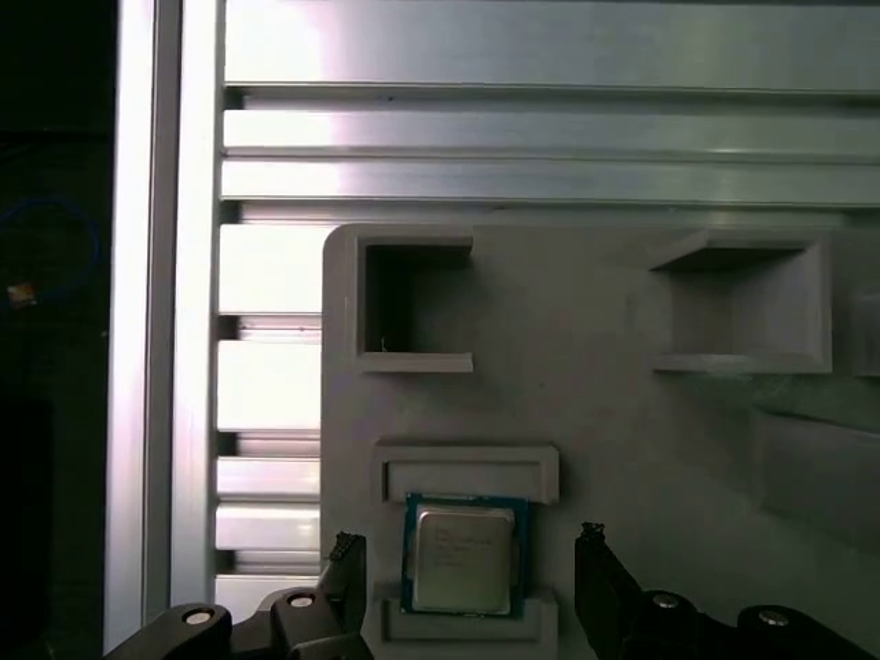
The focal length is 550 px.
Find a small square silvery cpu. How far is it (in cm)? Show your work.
Location: (462, 542)
Opposite edges: (404, 552), (524, 558)
Size in pixels = √((524 - 404)² + (558 - 552)²) = 120 px
Physical size ≈ 3.7 cm
Depth = focal length × physical size / size in pixels = 550 × 3.7 / 120 = 17.0 cm
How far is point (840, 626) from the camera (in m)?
0.178
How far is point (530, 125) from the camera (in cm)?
18.9
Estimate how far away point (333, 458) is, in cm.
17.9
